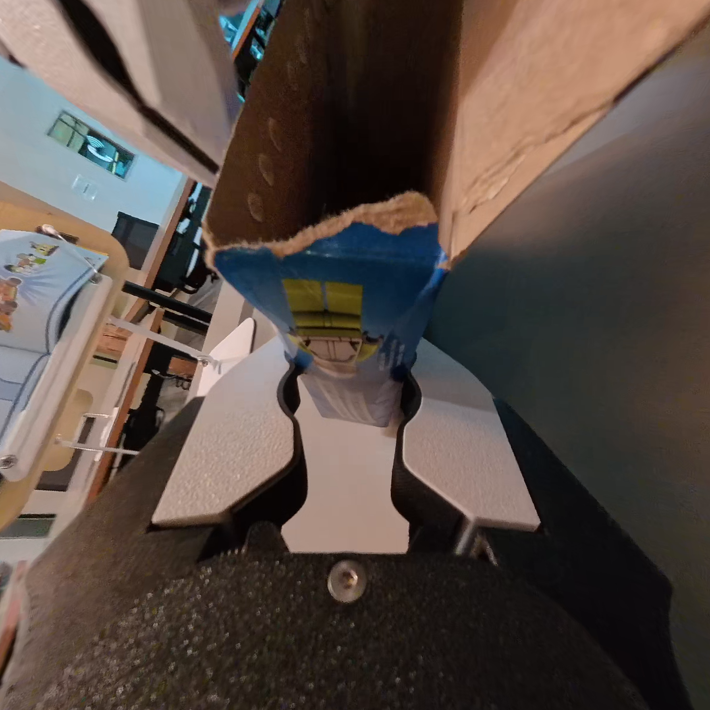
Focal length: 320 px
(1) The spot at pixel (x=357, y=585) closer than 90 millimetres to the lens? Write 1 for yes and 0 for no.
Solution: 1
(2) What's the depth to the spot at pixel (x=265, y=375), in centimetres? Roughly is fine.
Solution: Around 10 centimetres.
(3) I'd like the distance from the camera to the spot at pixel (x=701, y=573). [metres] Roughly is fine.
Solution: About 0.10 metres from the camera.
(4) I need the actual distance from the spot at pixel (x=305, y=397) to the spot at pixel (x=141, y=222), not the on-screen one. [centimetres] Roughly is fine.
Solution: The distance is about 291 centimetres.
